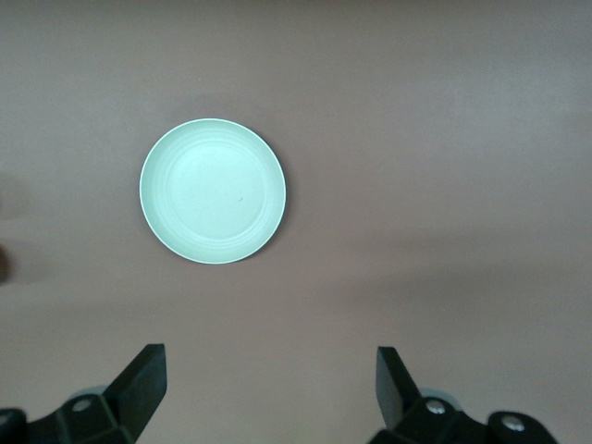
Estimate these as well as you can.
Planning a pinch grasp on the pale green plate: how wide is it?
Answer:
227mm
